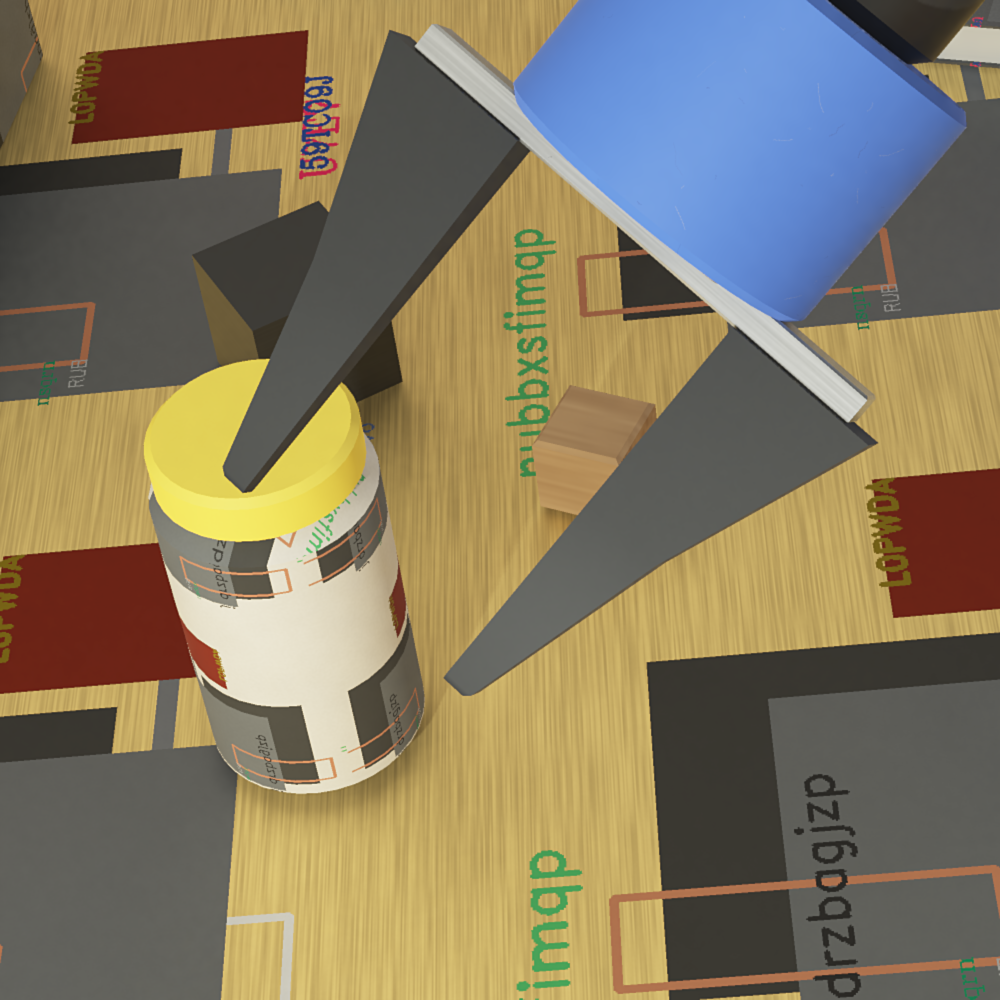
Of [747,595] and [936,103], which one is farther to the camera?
[747,595]

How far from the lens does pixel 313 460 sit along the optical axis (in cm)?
68.3

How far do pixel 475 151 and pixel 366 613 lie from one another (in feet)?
0.829

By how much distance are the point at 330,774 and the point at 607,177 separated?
1.082 ft

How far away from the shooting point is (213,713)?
2.444 feet

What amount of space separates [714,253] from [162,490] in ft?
0.885

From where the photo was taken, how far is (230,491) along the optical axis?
2.225 ft

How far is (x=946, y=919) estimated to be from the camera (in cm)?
70.3

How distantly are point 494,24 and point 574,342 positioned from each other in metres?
0.183

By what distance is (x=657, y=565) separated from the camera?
478 millimetres

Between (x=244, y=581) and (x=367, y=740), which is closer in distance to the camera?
(x=244, y=581)

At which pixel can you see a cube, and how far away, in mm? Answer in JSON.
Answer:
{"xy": [586, 445], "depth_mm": 803}

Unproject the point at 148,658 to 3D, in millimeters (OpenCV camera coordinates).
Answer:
(-102, 46, 800)

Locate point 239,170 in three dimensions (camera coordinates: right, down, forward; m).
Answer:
(-0.091, -0.116, 0.963)

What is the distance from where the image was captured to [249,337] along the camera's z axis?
0.837 meters

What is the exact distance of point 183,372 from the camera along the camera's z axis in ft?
2.917

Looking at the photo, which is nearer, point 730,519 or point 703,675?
point 730,519

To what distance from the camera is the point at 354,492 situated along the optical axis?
0.697 meters
